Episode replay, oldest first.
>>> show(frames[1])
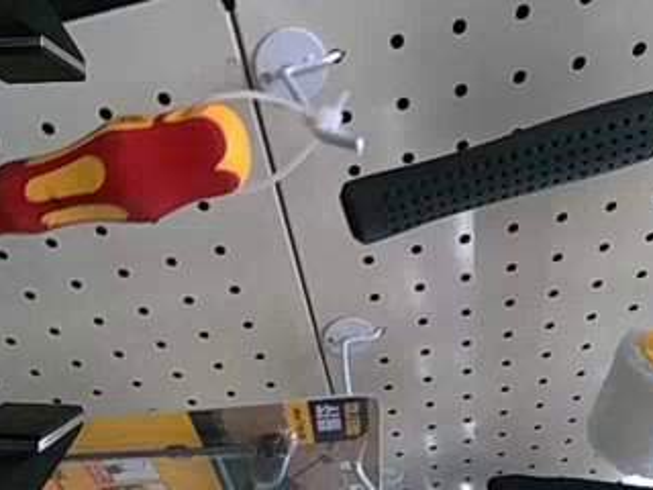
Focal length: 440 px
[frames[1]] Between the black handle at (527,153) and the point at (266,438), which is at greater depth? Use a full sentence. Checking the black handle at (527,153) against the point at (266,438), the farther from the camera turns out to be the point at (266,438).
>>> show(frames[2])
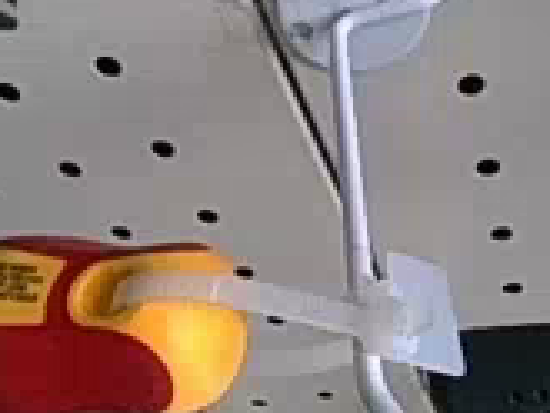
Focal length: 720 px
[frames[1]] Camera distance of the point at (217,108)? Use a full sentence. Measured from the camera, the point at (217,108) is 12.7cm away.
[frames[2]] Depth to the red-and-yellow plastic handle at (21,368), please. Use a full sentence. The distance between the lens and the red-and-yellow plastic handle at (21,368) is 11.8cm.
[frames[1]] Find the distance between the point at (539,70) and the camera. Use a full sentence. Along the camera's viewing axis, the point at (539,70) is 22.3cm out.
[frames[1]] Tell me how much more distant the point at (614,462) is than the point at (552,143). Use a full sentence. The depth gap between the point at (552,143) and the farther point at (614,462) is 8.1cm.
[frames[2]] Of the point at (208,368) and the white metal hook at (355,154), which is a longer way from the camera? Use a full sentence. Looking at the point at (208,368) and the white metal hook at (355,154), the one further back is the white metal hook at (355,154).
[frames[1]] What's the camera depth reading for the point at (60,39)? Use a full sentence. The distance from the camera to the point at (60,39) is 11.6cm.
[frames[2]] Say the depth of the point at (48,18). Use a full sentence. Seen from the camera, the point at (48,18) lies at a depth of 17.0cm.
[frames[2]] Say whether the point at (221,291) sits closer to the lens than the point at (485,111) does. yes
